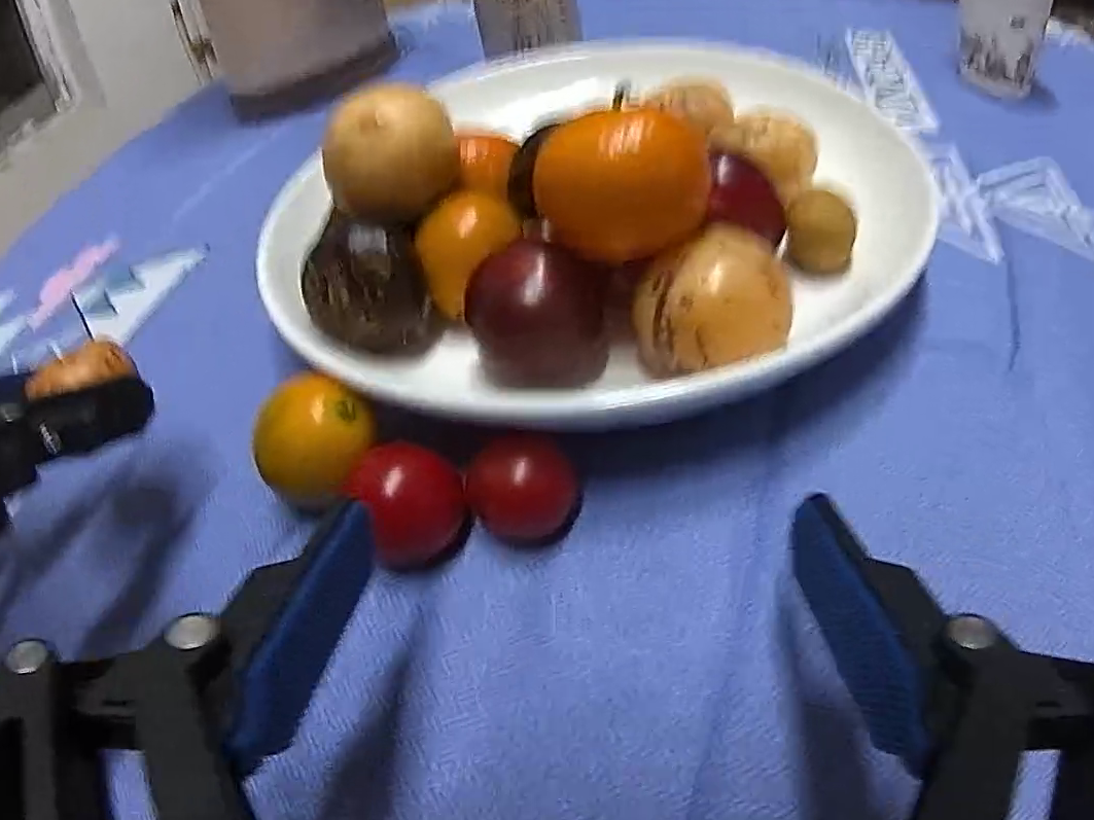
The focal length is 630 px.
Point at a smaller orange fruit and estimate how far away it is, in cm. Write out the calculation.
Pixel: (466, 226)
Edges: (429, 288), (494, 195)
Size in pixels = sqrt((494 - 429)^2 + (288 - 195)^2) = 113 px
Real size ≈ 3.6 cm
Depth = focal length * real size / size in pixels = 630 * 3.6 / 113 = 20.1 cm
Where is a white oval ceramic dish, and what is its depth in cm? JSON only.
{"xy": [867, 156], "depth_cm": 23.0}
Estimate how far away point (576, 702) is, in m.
0.123
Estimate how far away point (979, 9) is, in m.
0.295
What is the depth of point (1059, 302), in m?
0.185
